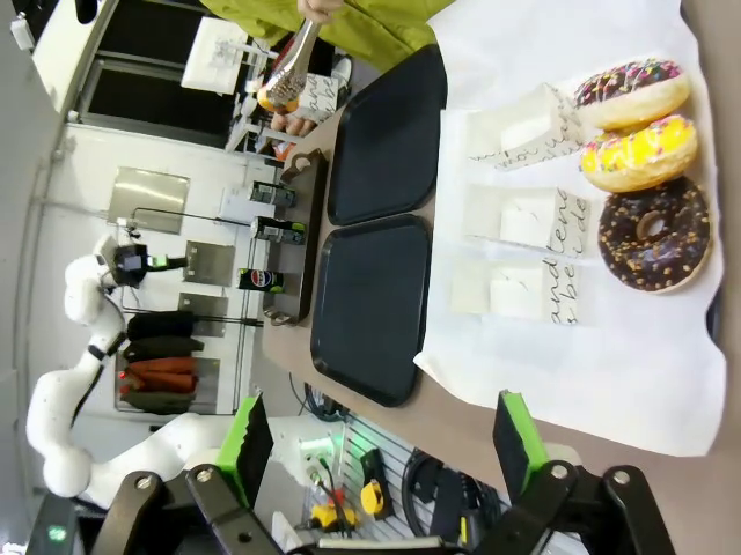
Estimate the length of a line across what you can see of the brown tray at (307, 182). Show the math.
Real size ≈ 41.3 cm
Opposite edges: (283, 324), (305, 154)
Size in pixels = sqrt((305 - 283)^2 + (324 - 154)^2) = 171 px
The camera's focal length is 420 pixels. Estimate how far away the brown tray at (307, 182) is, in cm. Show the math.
Distance from the camera = focal length * real size / size in pixels = 420 * 41.3 / 171 = 101.4 cm
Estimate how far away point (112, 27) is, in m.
3.23
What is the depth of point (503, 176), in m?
0.42
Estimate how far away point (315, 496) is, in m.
1.04
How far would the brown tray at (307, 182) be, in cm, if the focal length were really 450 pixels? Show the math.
Distance from the camera = focal length * real size / size in pixels = 450 * 41.3 / 171 = 108.7 cm
